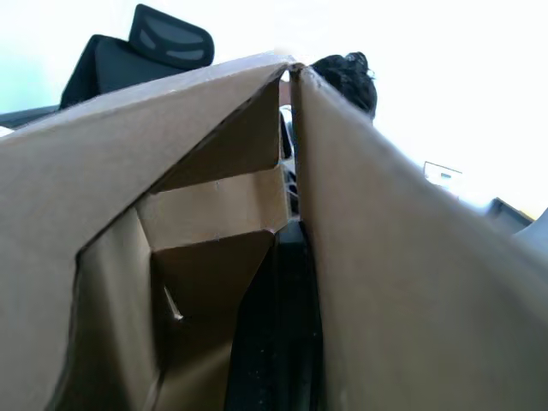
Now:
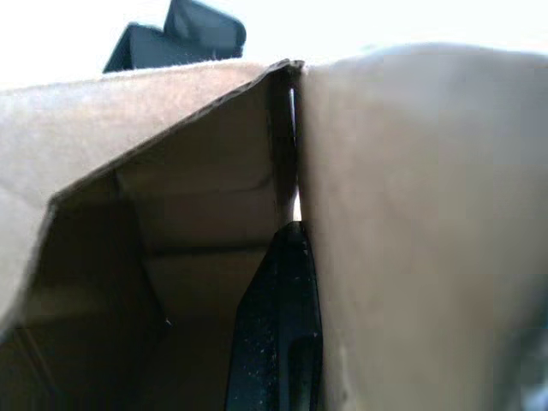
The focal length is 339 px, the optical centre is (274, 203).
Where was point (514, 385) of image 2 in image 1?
out of view
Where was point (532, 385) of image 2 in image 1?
out of view
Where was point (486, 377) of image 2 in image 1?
out of view
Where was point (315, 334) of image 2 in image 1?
on the gripper
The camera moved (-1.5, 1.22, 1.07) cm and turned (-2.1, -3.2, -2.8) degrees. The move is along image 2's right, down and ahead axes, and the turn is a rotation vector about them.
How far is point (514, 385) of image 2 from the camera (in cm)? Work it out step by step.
In image 1: out of view, so can't triangulate
Estimated depth ≈ 3.2 cm
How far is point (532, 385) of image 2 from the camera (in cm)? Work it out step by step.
In image 1: out of view, so can't triangulate
Estimated depth ≈ 3.2 cm
